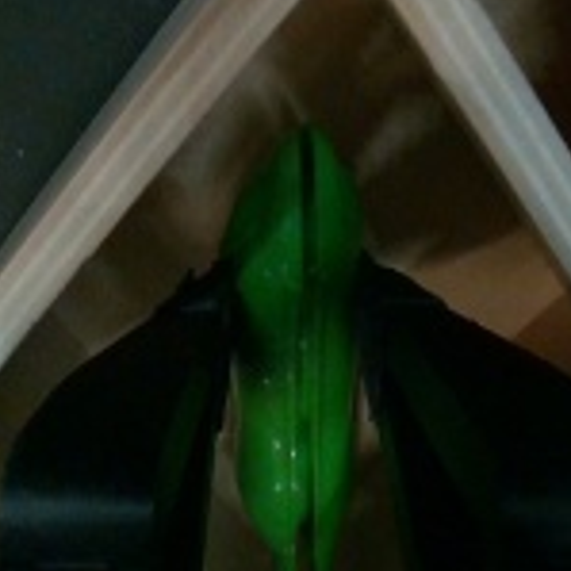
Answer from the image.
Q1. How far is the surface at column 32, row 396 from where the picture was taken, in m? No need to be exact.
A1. It's 0.16 m away.

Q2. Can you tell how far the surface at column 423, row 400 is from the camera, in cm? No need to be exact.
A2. It's about 9 cm away.

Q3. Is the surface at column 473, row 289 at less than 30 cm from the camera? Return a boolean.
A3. true

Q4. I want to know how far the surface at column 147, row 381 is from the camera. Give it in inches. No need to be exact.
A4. Approximately 4 in.

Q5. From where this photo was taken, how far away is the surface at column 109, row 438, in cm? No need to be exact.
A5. 8 cm.

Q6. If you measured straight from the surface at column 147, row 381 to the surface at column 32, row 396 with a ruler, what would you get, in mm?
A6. It's about 81 mm.

